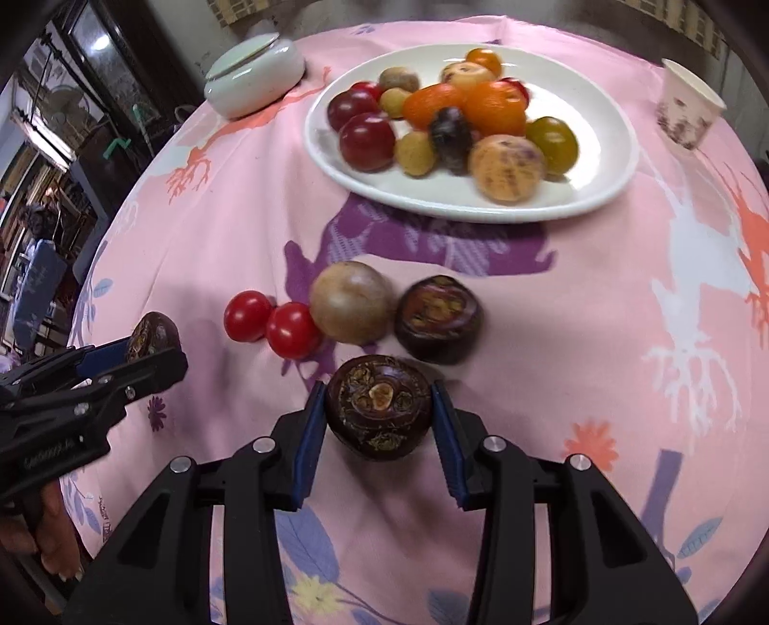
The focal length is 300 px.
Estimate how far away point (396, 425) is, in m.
0.103
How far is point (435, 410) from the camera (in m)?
0.108
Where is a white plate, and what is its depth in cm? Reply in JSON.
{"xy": [562, 94], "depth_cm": 17.4}
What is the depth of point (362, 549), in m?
0.117
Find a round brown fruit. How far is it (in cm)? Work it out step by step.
Location: (378, 398)
Endpoints: (333, 375), (423, 435)
Size in pixels = √((423 - 333)² + (435 - 375)²) = 108 px
True size ≈ 4.2 cm
Depth = focal length · true size / size in pixels = 300 · 4.2 / 108 = 11.7 cm
